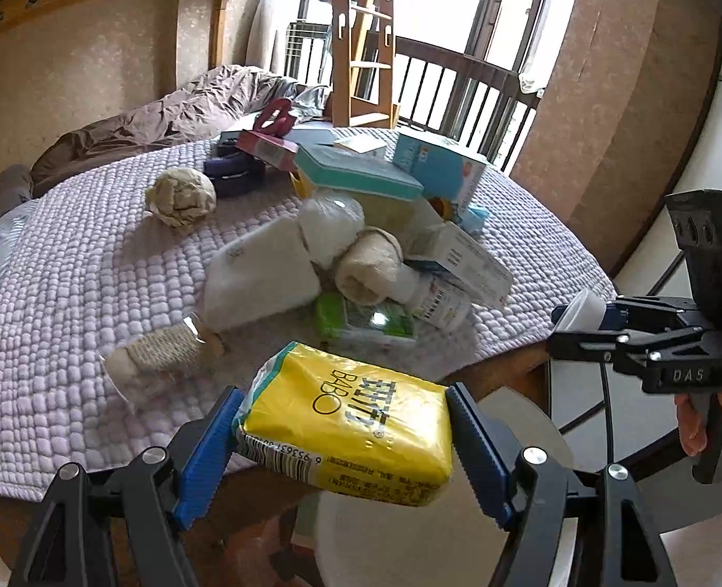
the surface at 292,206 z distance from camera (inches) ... 11
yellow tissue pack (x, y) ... 350,427
